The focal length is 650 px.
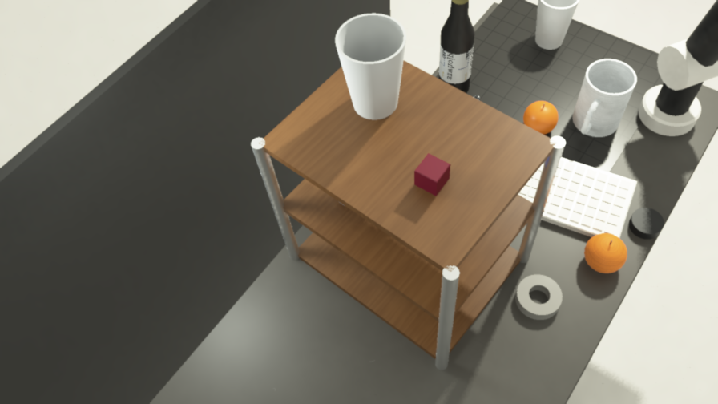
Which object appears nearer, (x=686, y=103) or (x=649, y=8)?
(x=686, y=103)

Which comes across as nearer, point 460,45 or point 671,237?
point 460,45

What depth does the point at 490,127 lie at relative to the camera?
0.82 m

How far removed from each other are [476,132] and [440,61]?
1.371 feet

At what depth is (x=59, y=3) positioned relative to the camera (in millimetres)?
2618

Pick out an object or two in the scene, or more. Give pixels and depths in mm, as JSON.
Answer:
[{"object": "cup", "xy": [372, 77], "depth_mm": 765}, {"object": "mug", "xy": [601, 104], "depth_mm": 1111}, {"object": "cap", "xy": [646, 223], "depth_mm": 1061}]

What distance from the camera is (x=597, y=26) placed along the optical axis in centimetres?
233.6

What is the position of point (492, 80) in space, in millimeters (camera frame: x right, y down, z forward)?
(260, -236, 1271)

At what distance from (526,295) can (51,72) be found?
6.800 ft

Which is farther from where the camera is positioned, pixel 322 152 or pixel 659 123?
pixel 659 123

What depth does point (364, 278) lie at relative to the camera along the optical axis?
105.2cm

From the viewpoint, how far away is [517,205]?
0.93m

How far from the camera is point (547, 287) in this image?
3.321 ft

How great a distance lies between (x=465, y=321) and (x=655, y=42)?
1708mm

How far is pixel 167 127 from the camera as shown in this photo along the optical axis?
3.776 feet

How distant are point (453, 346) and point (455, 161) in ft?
1.06

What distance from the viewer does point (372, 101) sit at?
809 millimetres

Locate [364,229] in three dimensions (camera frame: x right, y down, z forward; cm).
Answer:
(0.7, 3.9, 92.9)
